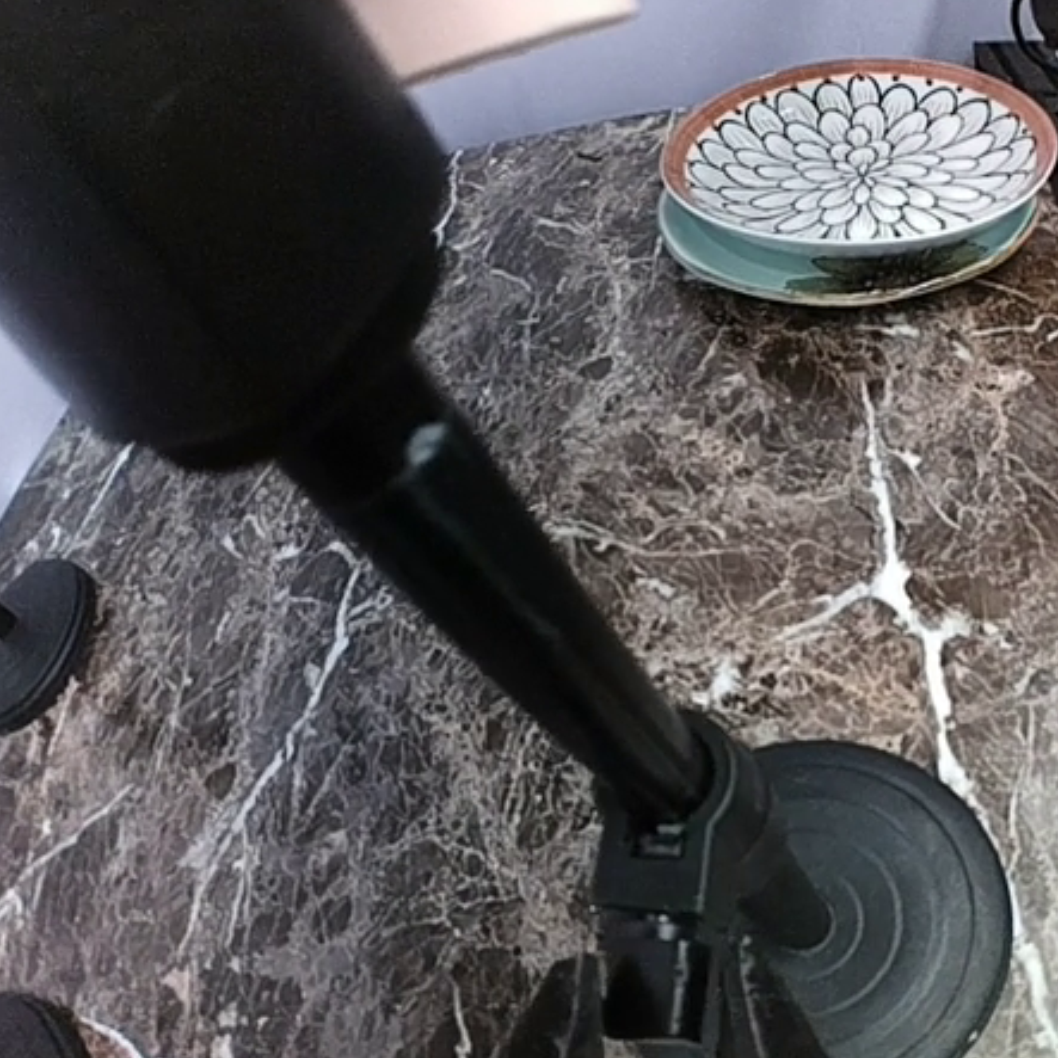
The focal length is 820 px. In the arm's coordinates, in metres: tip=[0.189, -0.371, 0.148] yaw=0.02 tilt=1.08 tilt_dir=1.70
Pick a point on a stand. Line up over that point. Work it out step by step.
Stand: at (29, 646)
Where the gripper would land: (664, 989)
Gap right in the image: about -0.369 m
Gap up in the image: about 0.164 m
Image right, in the arm's axes = (cos(yaw), sin(yaw)) = (cos(0.02), sin(0.02)) = (1.000, 0.020)
Image up, in the arm's axes = (-sin(yaw), cos(yaw)) = (-0.020, 1.000)
Move = gap right * image right + gap up * image up = -0.369 * (1.000, 0.020) + 0.164 * (-0.020, 1.000) = (-0.372, 0.157) m
Target = tip + move = (0.189, -0.371) + (-0.372, 0.157) = (-0.183, -0.214) m
Distance to move = sqrt((-0.372)^2 + 0.157^2) = 0.404 m
Lined up before the move (within 0.02 m)? 0.404 >= 0.02, so no
